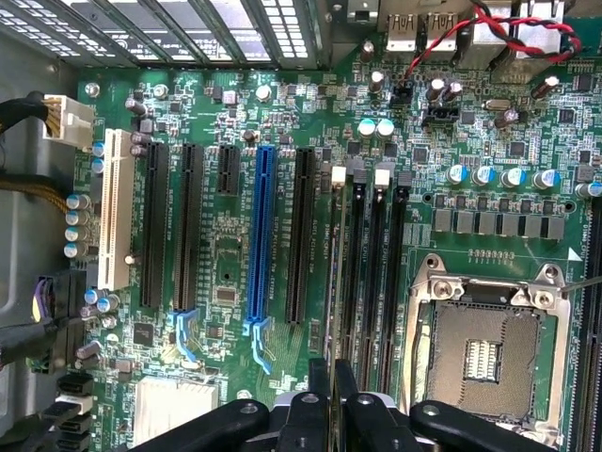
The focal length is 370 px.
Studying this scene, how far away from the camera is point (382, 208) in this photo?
186mm

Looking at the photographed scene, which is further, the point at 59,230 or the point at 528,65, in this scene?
the point at 59,230

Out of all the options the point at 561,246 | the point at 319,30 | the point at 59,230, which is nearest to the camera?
the point at 319,30

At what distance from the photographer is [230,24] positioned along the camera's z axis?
157mm

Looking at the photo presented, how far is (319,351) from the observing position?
0.647ft

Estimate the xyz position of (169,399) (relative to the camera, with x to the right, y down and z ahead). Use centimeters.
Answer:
(-7.1, 9.3, 20.1)

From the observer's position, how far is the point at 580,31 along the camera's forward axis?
0.167m

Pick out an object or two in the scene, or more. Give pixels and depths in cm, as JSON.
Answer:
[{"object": "ram", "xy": [333, 283], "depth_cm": 19.3}, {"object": "green motherboard", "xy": [227, 274], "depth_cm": 20.3}, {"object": "empty processor socket", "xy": [484, 348], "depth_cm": 18.4}]

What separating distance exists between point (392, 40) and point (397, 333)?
0.143 m

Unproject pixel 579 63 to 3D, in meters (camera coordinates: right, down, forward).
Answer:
(0.134, -0.080, 0.176)

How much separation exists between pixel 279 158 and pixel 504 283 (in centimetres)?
13.0

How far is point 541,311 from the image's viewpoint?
0.179 meters

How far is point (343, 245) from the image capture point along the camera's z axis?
190 millimetres

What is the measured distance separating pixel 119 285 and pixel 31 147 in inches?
3.42

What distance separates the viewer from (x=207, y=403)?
0.656 feet

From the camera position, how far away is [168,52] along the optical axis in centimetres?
18.7

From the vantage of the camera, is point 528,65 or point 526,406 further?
point 526,406

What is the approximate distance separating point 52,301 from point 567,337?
0.851ft
